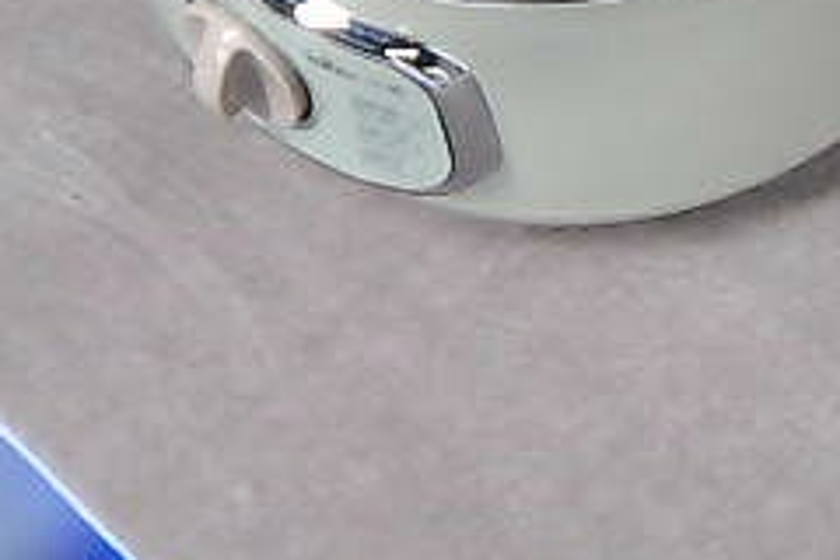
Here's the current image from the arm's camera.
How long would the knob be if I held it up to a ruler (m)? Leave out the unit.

0.036

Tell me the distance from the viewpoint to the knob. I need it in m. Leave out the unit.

0.379

